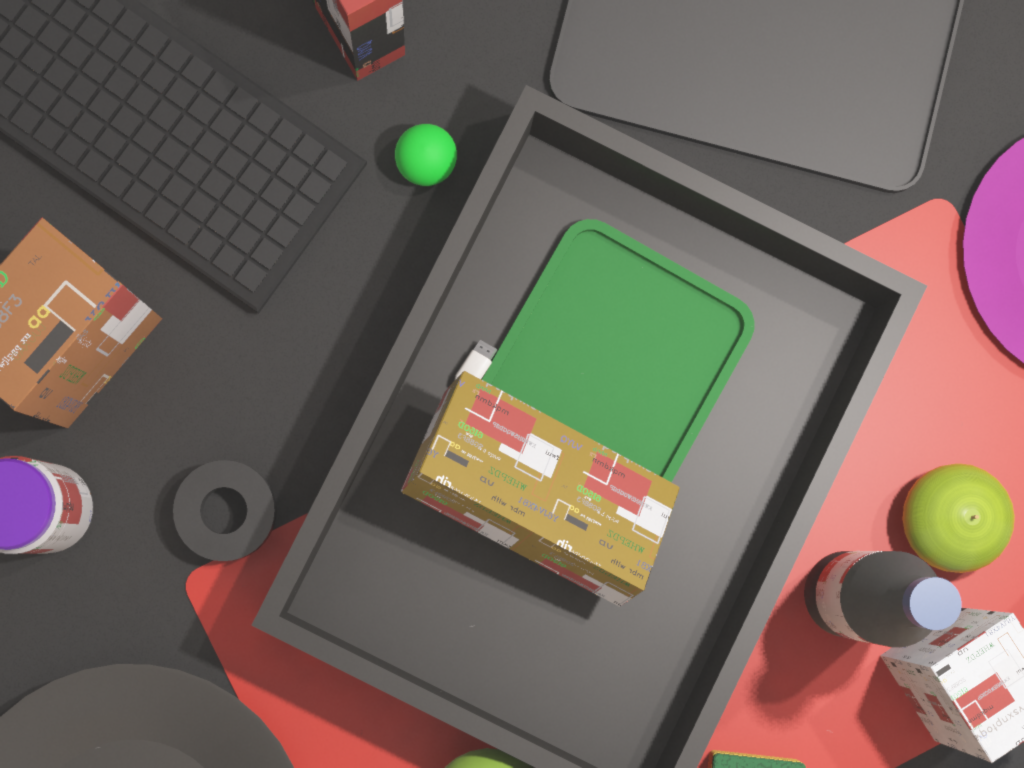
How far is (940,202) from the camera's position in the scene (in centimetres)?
133.5

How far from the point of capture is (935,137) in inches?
52.78

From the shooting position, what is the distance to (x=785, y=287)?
132.2cm

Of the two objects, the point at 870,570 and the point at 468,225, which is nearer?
the point at 870,570

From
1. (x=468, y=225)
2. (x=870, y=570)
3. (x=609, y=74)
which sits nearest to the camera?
(x=870, y=570)

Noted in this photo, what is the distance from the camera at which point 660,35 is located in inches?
52.57

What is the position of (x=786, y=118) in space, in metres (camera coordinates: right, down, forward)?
(0.195, -0.189, 1.334)

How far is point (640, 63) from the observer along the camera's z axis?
1333 millimetres

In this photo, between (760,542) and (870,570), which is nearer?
(870,570)

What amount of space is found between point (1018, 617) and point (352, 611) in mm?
464

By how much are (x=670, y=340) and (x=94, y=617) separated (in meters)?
0.441

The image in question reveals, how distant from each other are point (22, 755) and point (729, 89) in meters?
0.671

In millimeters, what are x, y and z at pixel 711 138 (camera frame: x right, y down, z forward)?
(141, -174, 1330)

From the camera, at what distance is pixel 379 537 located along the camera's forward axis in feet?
4.246

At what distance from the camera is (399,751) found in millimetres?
1285

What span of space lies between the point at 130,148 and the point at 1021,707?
698mm

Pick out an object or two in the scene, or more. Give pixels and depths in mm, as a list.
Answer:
- box [542,489]: 1221 mm
- bottle [879,597]: 1137 mm

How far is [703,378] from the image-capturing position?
51.61 inches
